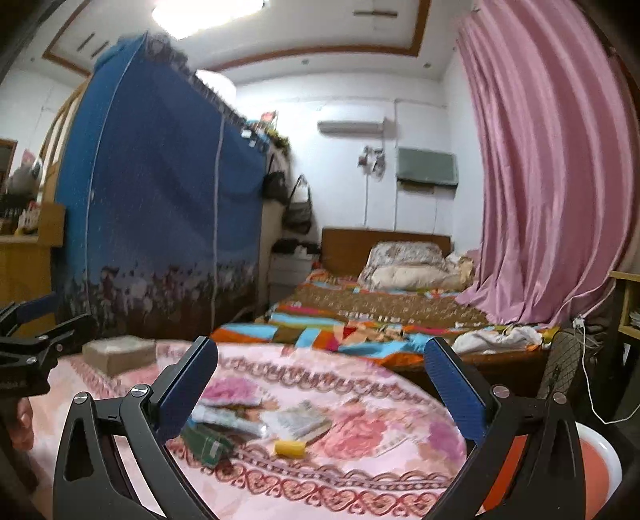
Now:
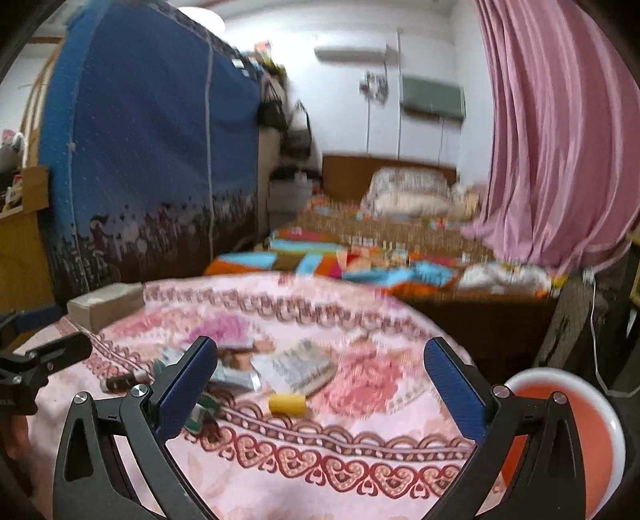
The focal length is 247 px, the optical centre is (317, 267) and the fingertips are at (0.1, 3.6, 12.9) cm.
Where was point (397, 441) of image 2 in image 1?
[382, 477]
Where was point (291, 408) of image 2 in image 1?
[293, 451]
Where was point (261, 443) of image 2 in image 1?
[267, 476]
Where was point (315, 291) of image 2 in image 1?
[313, 362]
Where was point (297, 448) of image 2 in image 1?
[298, 480]
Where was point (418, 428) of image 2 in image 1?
[400, 467]
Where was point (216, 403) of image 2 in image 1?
[230, 444]
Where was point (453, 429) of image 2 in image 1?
[431, 467]
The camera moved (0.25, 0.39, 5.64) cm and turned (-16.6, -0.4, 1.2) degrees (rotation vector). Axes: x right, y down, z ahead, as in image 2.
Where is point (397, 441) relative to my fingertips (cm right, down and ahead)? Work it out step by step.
Same point in image 1: (382, 477)
Lens distortion: too large to triangulate
Depth ≈ 13.8 cm
Right of the camera ≈ 5.8 cm
Down from the camera ≈ 12.6 cm
Offset = (right, down, depth) - fingertips = (5.8, 12.6, 13.8) - (0.1, 3.6, 12.9) = (5.7, 9.0, 0.9) cm
Between the fingers? no
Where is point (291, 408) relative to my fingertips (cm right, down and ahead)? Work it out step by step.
Same point in image 1: (293, 451)
Lens distortion: too large to triangulate
Depth ≈ 16.7 cm
Right of the camera ≈ -2.0 cm
Down from the camera ≈ 10.9 cm
Offset = (right, down, depth) - fingertips = (-2.0, 10.9, 16.7) - (0.1, 3.6, 12.9) = (-2.1, 7.3, 3.8) cm
Between the fingers? no
